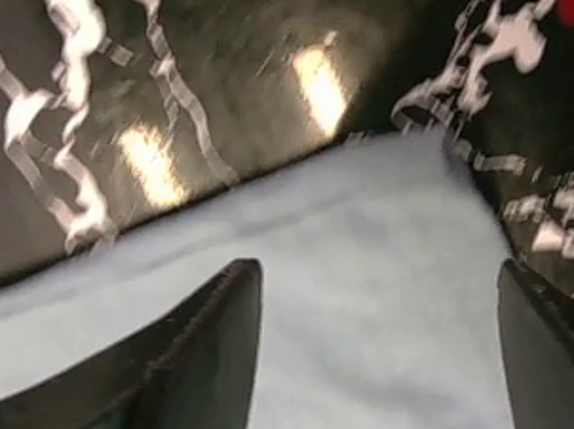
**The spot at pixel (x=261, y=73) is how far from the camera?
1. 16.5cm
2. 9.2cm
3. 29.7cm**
1

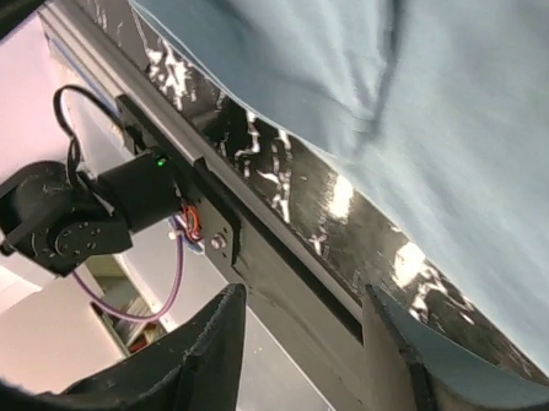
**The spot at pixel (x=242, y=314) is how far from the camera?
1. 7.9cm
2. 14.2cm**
2

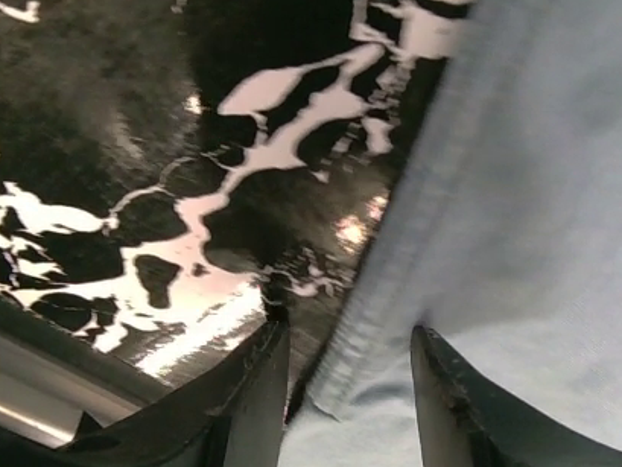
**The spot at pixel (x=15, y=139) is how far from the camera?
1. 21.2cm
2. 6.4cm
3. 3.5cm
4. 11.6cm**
4

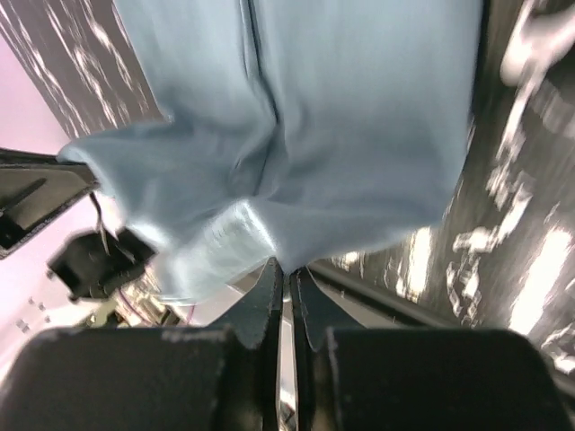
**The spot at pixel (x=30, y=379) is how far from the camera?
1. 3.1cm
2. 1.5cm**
1

